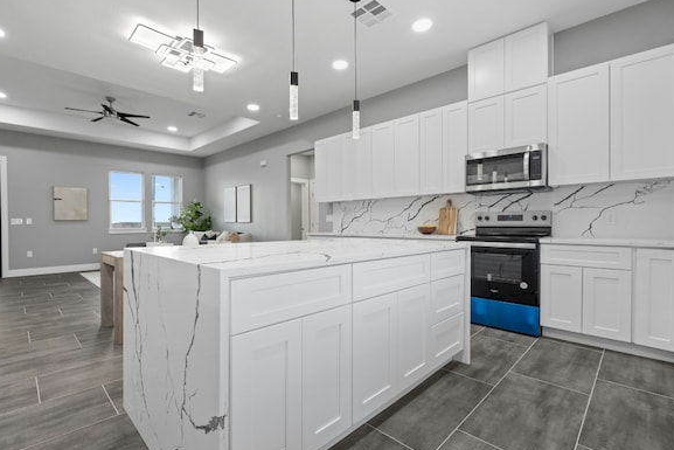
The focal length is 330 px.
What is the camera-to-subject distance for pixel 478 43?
3447 millimetres

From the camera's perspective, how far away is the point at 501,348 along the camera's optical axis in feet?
8.95

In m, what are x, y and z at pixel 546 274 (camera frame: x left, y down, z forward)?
(-1.82, 0.43, 2.96)

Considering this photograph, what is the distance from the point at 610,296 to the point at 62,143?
9.15 meters

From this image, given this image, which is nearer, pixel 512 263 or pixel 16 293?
pixel 512 263

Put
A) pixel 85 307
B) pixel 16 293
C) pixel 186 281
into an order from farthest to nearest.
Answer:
1. pixel 16 293
2. pixel 85 307
3. pixel 186 281

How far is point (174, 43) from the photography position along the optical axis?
3183 mm

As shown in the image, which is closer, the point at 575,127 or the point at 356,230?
the point at 575,127

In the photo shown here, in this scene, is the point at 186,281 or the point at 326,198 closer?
the point at 186,281

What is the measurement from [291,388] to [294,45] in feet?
10.8

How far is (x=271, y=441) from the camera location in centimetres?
116

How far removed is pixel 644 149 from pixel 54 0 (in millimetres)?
4823

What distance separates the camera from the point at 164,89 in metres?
4.42

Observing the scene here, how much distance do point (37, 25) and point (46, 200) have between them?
4.99 metres

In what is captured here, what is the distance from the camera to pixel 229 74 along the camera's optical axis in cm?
404

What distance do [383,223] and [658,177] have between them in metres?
2.86

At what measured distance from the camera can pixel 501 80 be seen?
3.35m

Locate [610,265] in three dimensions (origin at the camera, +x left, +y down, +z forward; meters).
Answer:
(-2.12, 0.32, 2.65)

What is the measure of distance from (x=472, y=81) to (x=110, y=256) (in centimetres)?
405

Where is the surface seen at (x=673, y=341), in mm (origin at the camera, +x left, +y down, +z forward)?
(-2350, 817, 2407)

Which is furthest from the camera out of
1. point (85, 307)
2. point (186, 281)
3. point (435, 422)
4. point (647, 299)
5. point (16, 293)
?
point (16, 293)

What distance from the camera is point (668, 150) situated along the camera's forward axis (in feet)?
8.40

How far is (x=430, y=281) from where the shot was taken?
6.66 feet
